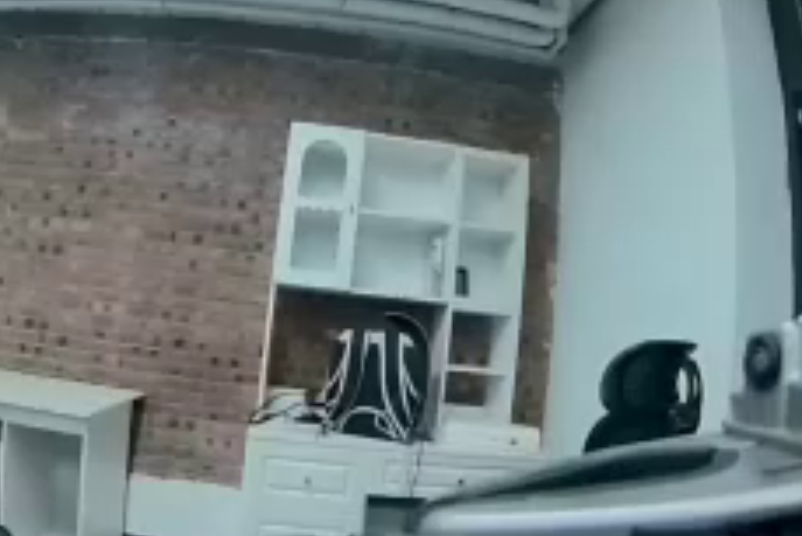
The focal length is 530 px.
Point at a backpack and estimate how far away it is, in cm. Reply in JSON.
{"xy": [379, 383], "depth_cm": 168.3}
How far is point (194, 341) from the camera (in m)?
2.226
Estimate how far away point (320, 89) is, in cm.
234.7
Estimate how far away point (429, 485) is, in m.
1.581
